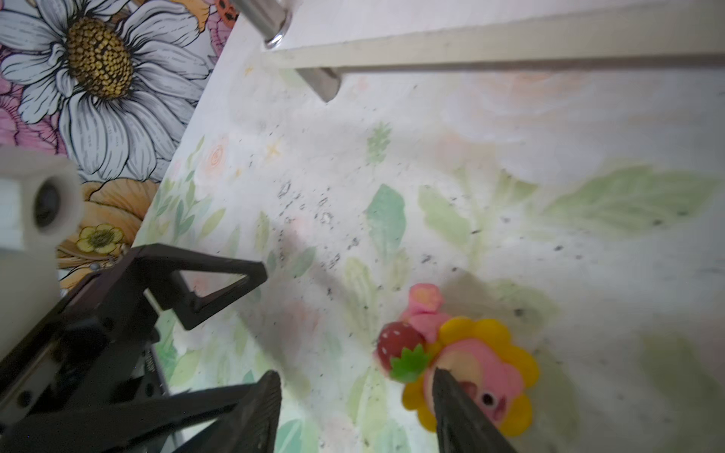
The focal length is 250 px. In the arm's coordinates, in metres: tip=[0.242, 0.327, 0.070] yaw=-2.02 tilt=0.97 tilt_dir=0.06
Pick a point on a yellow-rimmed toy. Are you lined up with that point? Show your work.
Yellow-rimmed toy: pixel (499, 368)
Going straight down, the gripper lands at: (379, 377)
Error right in the picture ≈ 0.046 m
Error up in the picture ≈ 0.004 m
Picture right, in the arm's axes = (cos(yaw), sin(yaw)) = (cos(-2.02), sin(-2.02)) = (-0.434, -0.901)
Picture up, in the arm's axes = (-sin(yaw), cos(yaw)) = (0.901, -0.434)
Move = error right * picture right + error up * picture up = 0.046 * (-0.434, -0.901) + 0.004 * (0.901, -0.434) = (-0.016, -0.043) m
Goal = tip + move = (0.242, 0.327) + (-0.016, -0.043) = (0.226, 0.284) m
Distance to move = sqrt((-0.016)^2 + (-0.043)^2) = 0.046 m
Lined up (within 0.02 m)? 0.046 >= 0.02, so no
